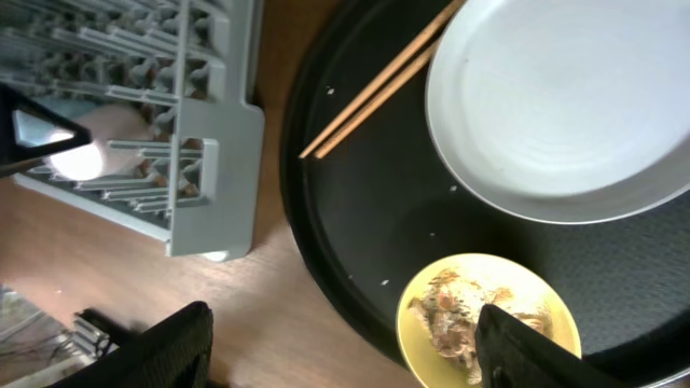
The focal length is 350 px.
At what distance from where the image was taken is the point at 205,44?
0.307m

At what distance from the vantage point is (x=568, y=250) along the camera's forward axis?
255 millimetres

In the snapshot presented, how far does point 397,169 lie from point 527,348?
9.70 inches

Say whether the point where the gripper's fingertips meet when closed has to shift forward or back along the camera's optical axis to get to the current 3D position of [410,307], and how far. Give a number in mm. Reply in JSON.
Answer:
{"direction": "forward", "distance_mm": 179}

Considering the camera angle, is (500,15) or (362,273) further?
(362,273)

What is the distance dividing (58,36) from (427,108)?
1.757ft

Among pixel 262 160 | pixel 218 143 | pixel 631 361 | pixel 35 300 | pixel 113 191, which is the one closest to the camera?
pixel 631 361

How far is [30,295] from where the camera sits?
2.146 feet

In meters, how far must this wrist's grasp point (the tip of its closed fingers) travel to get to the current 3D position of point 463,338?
0.210

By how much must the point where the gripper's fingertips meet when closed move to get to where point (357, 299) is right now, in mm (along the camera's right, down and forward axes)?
(15, 67, 241)

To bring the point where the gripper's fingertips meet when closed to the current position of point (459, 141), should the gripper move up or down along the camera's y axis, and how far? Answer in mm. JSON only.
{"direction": "up", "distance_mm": 76}

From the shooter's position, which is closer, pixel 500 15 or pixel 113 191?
pixel 500 15

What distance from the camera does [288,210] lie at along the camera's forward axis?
344mm

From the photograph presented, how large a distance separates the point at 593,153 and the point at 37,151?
1.399 feet

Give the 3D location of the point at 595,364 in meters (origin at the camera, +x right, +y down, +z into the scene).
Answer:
(0.183, 0.124, 0.250)

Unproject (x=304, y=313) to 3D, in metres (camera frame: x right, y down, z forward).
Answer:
(-0.039, 0.127, 0.369)

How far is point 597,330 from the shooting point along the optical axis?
0.250 m

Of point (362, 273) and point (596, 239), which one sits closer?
point (596, 239)

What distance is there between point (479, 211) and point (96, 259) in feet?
1.850

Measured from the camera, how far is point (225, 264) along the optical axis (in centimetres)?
41.5

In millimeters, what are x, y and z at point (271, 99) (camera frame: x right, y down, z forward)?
(-74, -98, 368)

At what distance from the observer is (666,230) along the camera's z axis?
0.229 metres

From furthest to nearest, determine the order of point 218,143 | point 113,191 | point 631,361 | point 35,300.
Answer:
point 35,300, point 113,191, point 218,143, point 631,361

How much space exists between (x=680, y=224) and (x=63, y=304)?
2.678 feet

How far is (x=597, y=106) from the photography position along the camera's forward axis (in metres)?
0.238

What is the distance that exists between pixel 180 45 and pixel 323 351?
0.316 m

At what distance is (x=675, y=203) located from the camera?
226 mm
